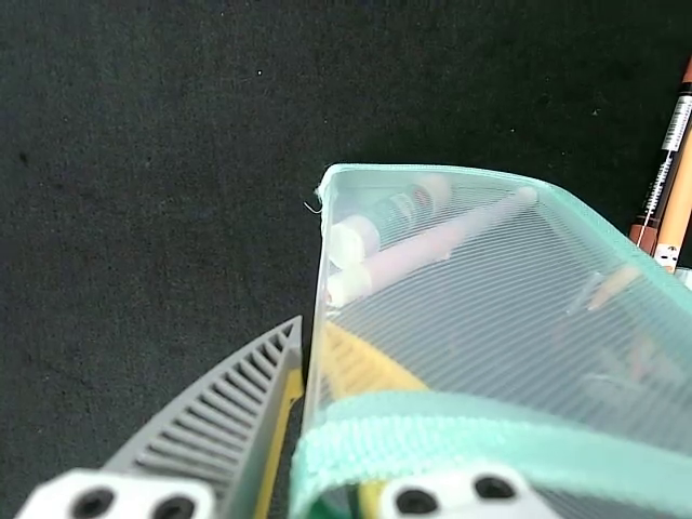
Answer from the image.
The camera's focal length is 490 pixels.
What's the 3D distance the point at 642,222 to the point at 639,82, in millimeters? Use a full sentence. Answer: A straight line from the point at 642,222 to the point at 639,82 would be 66 mm long.
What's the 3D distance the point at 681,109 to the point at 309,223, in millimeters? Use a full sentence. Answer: A straight line from the point at 681,109 to the point at 309,223 would be 186 mm long.
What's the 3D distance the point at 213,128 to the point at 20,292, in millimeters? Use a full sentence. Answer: A straight line from the point at 213,128 to the point at 20,292 would be 138 mm long.
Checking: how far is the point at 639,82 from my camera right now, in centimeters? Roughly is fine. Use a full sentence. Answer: In camera coordinates, the point at 639,82 has a depth of 23 cm.
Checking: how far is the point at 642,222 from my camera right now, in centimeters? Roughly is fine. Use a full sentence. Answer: The point at 642,222 appears at a camera distance of 24 cm.
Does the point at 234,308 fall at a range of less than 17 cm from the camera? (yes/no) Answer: no
